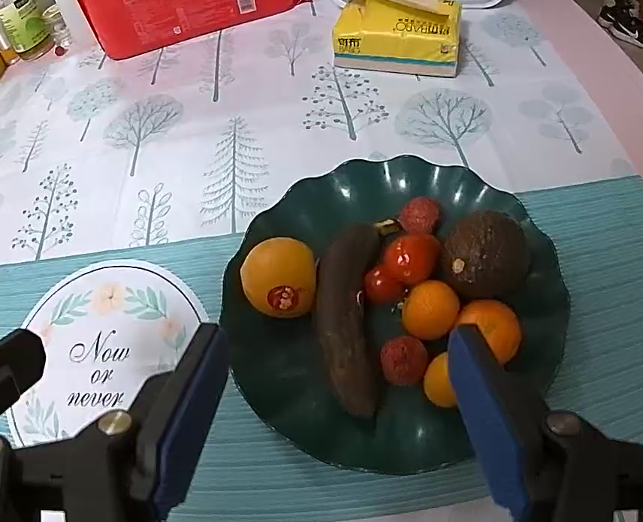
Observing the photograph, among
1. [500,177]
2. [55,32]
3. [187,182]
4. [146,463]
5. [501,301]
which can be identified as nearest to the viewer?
[146,463]

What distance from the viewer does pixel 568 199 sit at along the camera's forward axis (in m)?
0.348

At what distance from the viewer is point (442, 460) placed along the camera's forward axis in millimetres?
239

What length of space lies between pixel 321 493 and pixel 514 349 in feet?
0.489

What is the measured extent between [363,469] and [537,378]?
119 millimetres

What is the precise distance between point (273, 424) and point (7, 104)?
615mm

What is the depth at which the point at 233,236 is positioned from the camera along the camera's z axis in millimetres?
370

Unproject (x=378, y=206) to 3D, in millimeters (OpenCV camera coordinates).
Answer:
(44, -42, 355)

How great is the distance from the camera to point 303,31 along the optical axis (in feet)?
1.707

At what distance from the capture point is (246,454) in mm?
280

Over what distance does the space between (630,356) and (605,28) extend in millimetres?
2029

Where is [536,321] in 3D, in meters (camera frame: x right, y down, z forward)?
(0.143, 0.043, 0.282)

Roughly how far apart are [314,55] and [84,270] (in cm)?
33.8

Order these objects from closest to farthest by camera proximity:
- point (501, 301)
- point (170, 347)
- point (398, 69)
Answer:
point (501, 301) < point (170, 347) < point (398, 69)

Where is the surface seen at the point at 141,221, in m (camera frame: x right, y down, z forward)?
(-0.163, -0.033, 0.391)

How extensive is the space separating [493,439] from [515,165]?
34.0 cm

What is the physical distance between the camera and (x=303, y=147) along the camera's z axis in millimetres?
413

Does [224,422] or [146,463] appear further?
[224,422]

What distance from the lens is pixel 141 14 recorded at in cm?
48.4

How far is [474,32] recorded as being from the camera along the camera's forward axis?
1.586ft

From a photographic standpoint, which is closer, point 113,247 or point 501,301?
point 501,301

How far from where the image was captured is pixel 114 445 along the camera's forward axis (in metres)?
0.077
